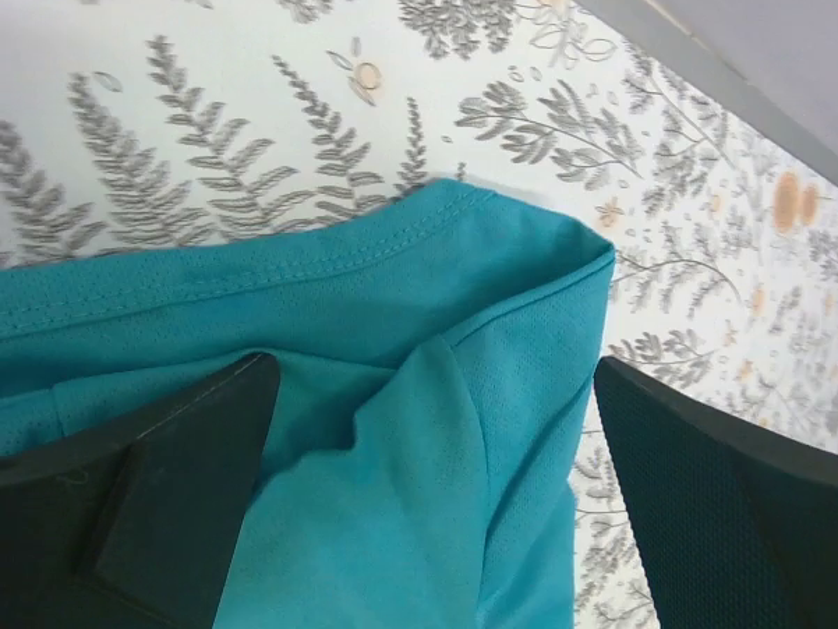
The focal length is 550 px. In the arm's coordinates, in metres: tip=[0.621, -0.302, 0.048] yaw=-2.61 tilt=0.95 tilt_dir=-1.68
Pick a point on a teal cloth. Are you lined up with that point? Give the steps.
Teal cloth: at (432, 325)
Spot straight below the gripper: (378, 347)
Gap right in the image ~ 0.020 m
Gap up in the image ~ 0.004 m
Image right, in the arm's axes = (cos(yaw), sin(yaw)) = (cos(-2.61), sin(-2.61)) = (-0.862, -0.507)
Image up, in the arm's axes = (-sin(yaw), cos(yaw)) = (0.507, -0.862)
Move = gap right * image right + gap up * image up = 0.020 * (-0.862, -0.507) + 0.004 * (0.507, -0.862) = (-0.015, -0.014) m
Goal = tip + move = (0.621, -0.302) + (-0.015, -0.014) = (0.606, -0.316) m
Length of the move = sqrt((-0.015)**2 + (-0.014)**2) = 0.021 m
Lined up (within 0.02 m)? 0.021 >= 0.02, so no
